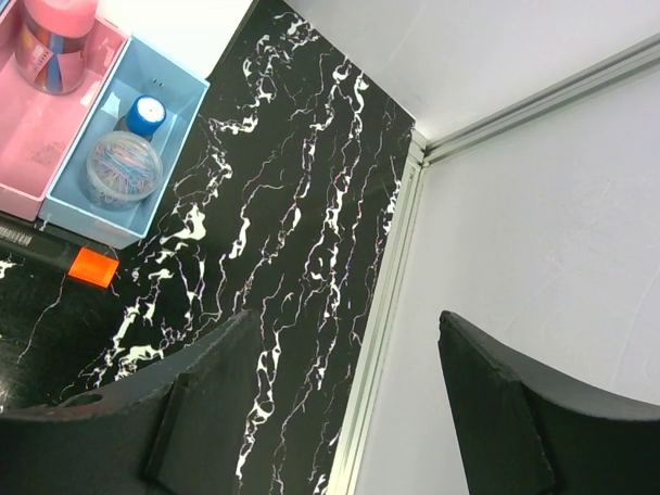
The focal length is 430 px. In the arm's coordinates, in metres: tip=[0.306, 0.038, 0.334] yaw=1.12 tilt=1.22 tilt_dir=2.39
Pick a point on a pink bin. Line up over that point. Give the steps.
Pink bin: at (39, 124)
Where the gripper would land: (136, 354)
Gap right in the image: about -0.103 m
Gap up in the image: about 0.198 m
Image right, in the arm's axes = (cos(yaw), sin(yaw)) = (cos(1.12), sin(1.12)) = (0.436, 0.900)
Image up, in the arm's axes = (-sin(yaw), cos(yaw)) = (-0.900, 0.436)
Move = gap right * image right + gap up * image up = -0.103 * (0.436, 0.900) + 0.198 * (-0.900, 0.436) = (-0.223, -0.006) m
Goal = tip + move = (0.306, 0.038) + (-0.223, -0.006) = (0.083, 0.032) m
Distance to move = sqrt((-0.223)^2 + (-0.006)^2) = 0.223 m
Lined up already (within 0.02 m)? 0.223 >= 0.02, so no
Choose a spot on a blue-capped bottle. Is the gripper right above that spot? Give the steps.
Blue-capped bottle: at (146, 116)
Where the gripper would land: (136, 354)
Gap right in the image: about -0.029 m, ignoring height (the point only appears right of the landing spot because of the viewpoint)
Gap up in the image: about 0.200 m
Image right, in the arm's axes = (cos(yaw), sin(yaw)) = (cos(1.12), sin(1.12)) = (0.436, 0.900)
Image up, in the arm's axes = (-sin(yaw), cos(yaw)) = (-0.900, 0.436)
Move = gap right * image right + gap up * image up = -0.029 * (0.436, 0.900) + 0.200 * (-0.900, 0.436) = (-0.193, 0.061) m
Goal = tip + move = (0.306, 0.038) + (-0.193, 0.061) = (0.113, 0.099) m
Distance to move = sqrt((-0.193)^2 + 0.061^2) = 0.202 m
Lined up (within 0.02 m)? 0.202 >= 0.02, so no
